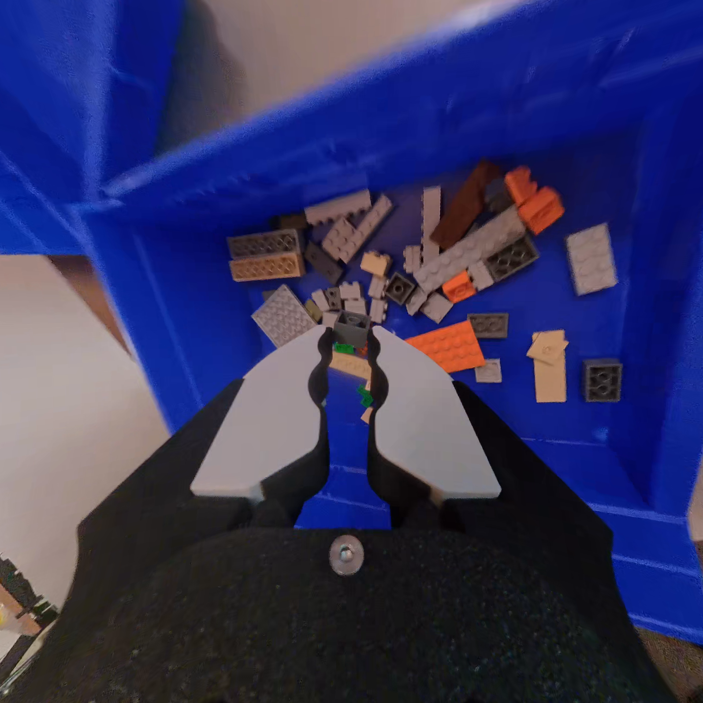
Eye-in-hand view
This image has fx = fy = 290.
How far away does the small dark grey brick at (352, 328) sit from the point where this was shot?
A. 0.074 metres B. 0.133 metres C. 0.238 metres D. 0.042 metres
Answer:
B
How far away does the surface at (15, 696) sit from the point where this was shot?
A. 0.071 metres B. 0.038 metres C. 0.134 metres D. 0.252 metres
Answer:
B
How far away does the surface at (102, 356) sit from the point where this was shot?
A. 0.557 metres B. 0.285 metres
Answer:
B
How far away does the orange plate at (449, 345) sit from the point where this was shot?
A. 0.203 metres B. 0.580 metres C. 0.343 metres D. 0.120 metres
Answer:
A
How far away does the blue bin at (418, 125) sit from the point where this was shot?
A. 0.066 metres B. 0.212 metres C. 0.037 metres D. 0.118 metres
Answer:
D
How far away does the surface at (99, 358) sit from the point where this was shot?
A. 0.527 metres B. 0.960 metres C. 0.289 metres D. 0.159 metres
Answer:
C
